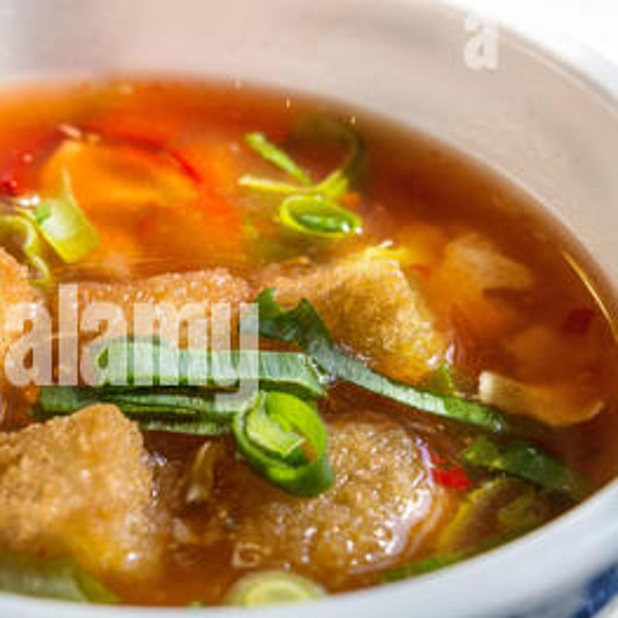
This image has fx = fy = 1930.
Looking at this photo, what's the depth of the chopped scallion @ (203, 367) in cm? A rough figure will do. 21
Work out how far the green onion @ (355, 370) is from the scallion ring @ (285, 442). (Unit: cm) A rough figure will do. 2
